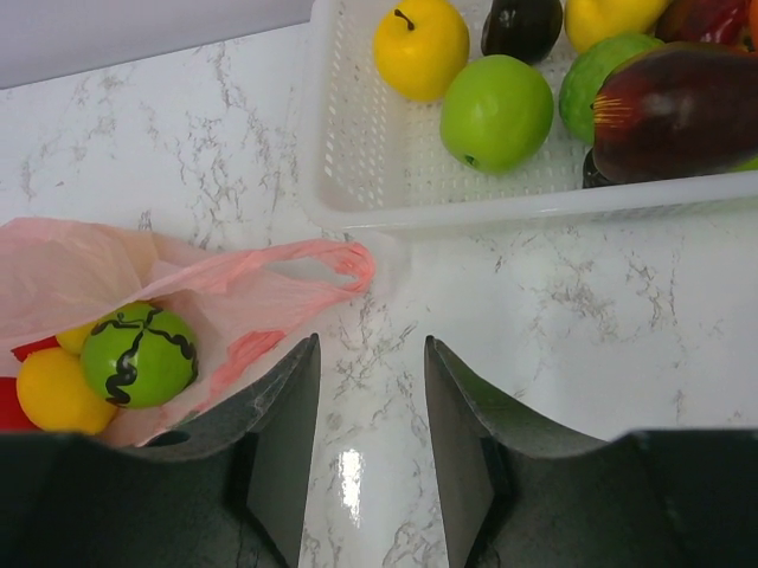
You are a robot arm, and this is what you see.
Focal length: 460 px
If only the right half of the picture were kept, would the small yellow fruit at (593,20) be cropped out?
No.

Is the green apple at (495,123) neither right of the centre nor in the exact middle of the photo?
No.

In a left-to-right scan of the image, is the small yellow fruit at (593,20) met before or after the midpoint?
After.

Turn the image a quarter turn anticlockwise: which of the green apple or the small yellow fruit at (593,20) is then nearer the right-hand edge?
The green apple.

